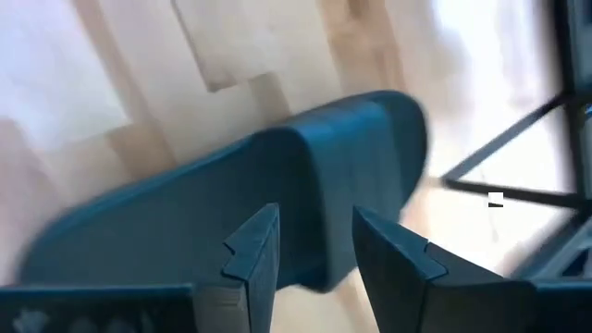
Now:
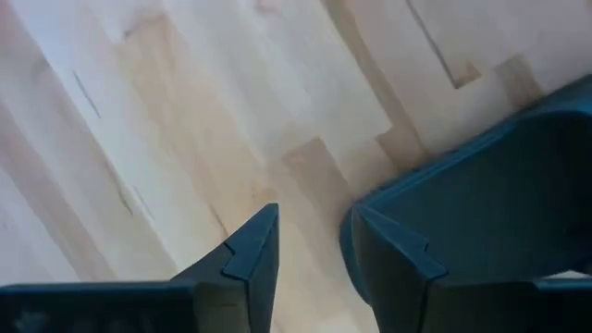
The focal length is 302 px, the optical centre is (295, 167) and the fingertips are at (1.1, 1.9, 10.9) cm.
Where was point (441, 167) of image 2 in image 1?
[179, 172]
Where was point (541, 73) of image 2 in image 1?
[291, 93]
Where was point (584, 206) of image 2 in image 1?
[307, 221]
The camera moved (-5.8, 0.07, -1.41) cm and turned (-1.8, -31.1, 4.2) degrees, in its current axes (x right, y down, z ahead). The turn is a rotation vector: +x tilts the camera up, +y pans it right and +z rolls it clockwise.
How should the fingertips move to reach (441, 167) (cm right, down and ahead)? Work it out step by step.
In image 1: (179, 172)
Lens distortion: small
With the camera's turn undone = (179, 172) rotated by (1.8, 31.1, -4.2) degrees = (349, 164)
Disparity in x = 349 − 441 = -92 px
Pixels from centre = 349 − 295 = 54 px
Depth = (focal length × move right − pixels from centre × move ahead) / disparity = (302 × (-5.8) − 54 × (-1.41)) / (-92) = (-1751.6 − (-76.14)) / (-92) = -1675.46 / (-92) = 18.2 cm
Right of the camera = (x − centre x) × depth / focal length = (441 − 295) × 18.2 / 302 = 8.8 cm
Down from the camera = (y − centre y) × depth / focal length = (167 − 167) × 18.2 / 302 = 0.0 cm
Offset = (right, down, depth) − fingertips = (8.8, 0.0, 18.2) − (1.1, 1.9, 10.9) = (7.7, -1.9, 7.3) cm
Between the fingers? no
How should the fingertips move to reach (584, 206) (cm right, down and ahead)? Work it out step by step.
In image 1: (307, 221)
Lens distortion: small
With the camera's turn undone = (307, 221) rotated by (1.8, 31.1, -4.2) degrees = (498, 213)
Disparity in x = 498 − 584 = -86 px
Pixels from centre = 498 − 295 = 203 px
Depth = (focal length × move right − pixels from centre × move ahead) / disparity = (302 × (-5.8) − 203 × (-1.41)) / (-86) = (-1751.6 − (-286.23)) / (-86) = -1465.37 / (-86) = 17.0 cm
Right of the camera ≈ 16.5 cm
Down from the camera ≈ 2.3 cm
Offset = (right, down, depth) − fingertips = (16.5, 2.3, 17.0) − (1.1, 1.9, 10.9) = (15.4, 0.4, 6.1) cm
Between the fingers? no
